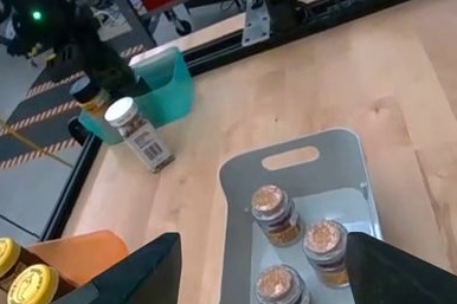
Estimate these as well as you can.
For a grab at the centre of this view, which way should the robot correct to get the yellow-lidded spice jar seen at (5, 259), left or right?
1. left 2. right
1
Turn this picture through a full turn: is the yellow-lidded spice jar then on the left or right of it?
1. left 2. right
1
